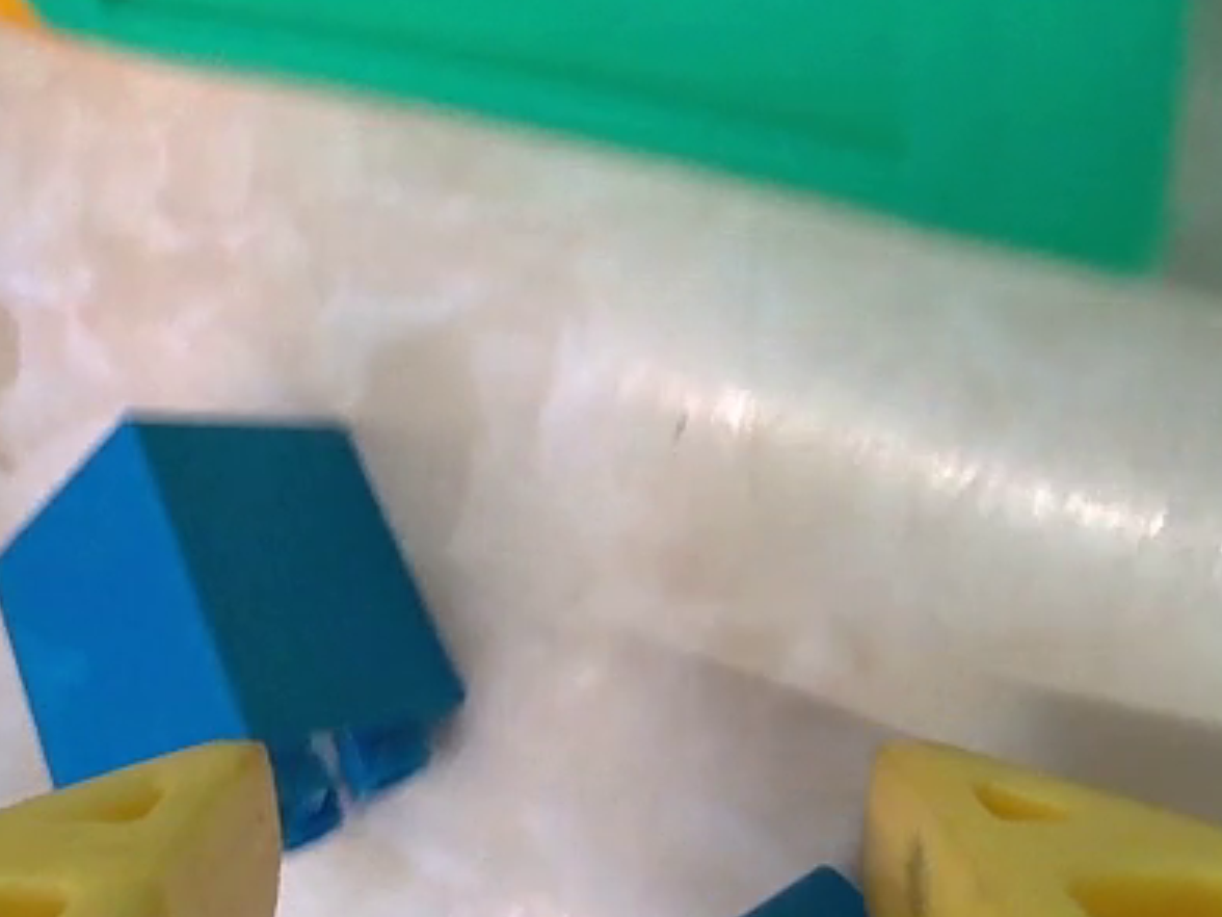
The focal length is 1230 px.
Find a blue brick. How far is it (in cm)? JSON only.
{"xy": [226, 612], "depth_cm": 12.2}
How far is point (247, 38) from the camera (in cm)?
11.7
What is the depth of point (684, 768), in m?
0.12
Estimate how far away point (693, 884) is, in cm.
12.1
